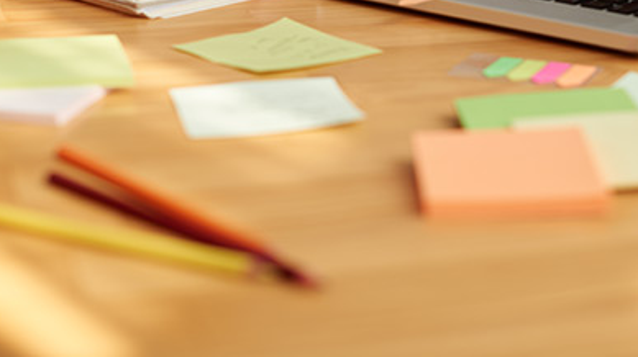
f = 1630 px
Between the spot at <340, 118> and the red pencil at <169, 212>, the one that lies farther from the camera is the spot at <340, 118>.
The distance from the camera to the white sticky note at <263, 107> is 756 mm.
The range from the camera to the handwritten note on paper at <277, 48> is 851 mm.
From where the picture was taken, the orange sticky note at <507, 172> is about 662 mm away.
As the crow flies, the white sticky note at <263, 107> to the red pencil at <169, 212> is 132 mm.
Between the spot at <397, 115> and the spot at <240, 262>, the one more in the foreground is the spot at <240, 262>.
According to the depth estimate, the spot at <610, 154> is 689 mm from the camera.
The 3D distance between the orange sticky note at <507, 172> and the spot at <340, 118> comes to 110 mm.
